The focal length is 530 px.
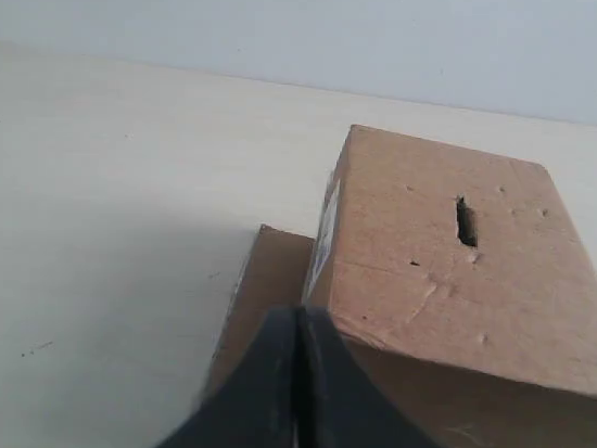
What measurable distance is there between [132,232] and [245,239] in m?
0.09

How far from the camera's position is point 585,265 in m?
0.28

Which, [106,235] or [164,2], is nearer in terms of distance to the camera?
[106,235]

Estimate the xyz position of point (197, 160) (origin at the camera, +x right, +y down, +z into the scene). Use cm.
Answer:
(-9.5, -6.0, 49.7)

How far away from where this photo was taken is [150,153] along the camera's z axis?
0.49 metres

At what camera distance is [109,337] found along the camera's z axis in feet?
1.07

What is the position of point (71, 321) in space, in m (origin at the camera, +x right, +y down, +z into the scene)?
(-0.139, 0.059, 0.331)

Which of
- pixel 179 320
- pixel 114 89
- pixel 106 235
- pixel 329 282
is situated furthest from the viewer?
pixel 114 89

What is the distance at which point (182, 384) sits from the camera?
1.010 feet

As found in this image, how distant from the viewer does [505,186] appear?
329 millimetres

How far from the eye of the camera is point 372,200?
29.3cm

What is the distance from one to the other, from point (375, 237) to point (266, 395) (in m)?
0.19

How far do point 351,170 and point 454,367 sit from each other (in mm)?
138

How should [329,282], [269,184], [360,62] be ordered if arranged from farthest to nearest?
[360,62] > [269,184] > [329,282]

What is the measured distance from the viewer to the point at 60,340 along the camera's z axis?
0.32 metres

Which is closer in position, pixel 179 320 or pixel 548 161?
pixel 179 320

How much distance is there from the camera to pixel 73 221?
40.3cm

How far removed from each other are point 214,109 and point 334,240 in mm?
363

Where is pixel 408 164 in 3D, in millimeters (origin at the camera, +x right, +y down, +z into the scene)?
(68, -37, 331)

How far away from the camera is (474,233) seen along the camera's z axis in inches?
11.15

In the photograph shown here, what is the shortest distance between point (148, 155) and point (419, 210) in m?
0.29

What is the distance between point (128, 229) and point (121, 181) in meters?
0.06
